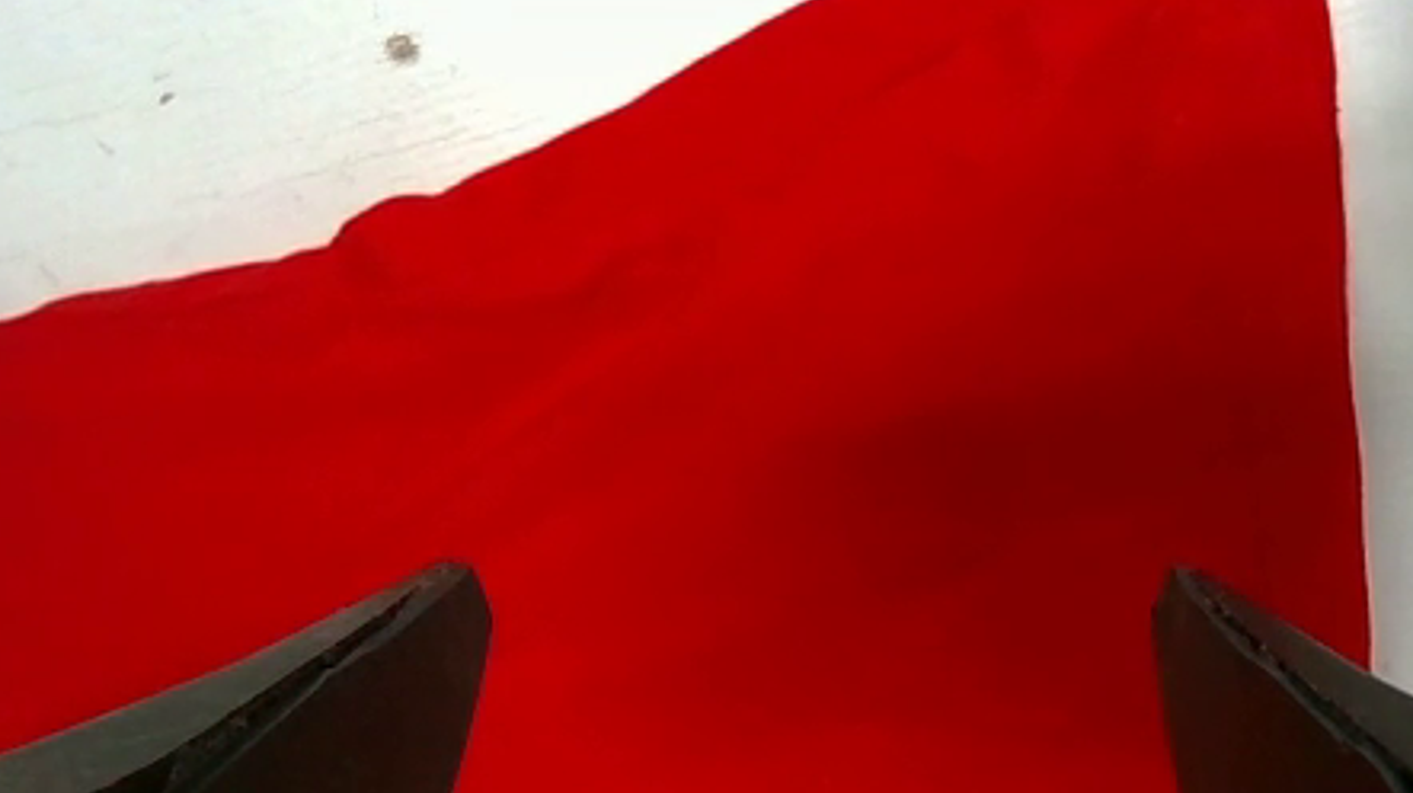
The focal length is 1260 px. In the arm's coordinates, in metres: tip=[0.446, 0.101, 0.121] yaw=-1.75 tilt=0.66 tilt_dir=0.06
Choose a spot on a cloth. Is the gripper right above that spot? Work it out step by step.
Cloth: pixel (823, 394)
Where the gripper would land: (937, 413)
Error right in the image ≈ -0.023 m
Error up in the image ≈ 0.003 m
Image right, in the arm's axes = (cos(yaw), sin(yaw)) = (cos(-1.75), sin(-1.75)) = (-0.178, -0.984)
Image up, in the arm's axes = (-sin(yaw), cos(yaw)) = (0.984, -0.178)
Move = error right × image right + error up × image up = -0.023 × (-0.178, -0.984) + 0.003 × (0.984, -0.178) = (0.007, 0.022) m
Goal = tip + move = (0.446, 0.101) + (0.007, 0.022) = (0.453, 0.123) m
Distance to move = √(0.007² + 0.022²) = 0.023 m
Lined up (within 0.02 m)? 0.023 ≥ 0.02, so no
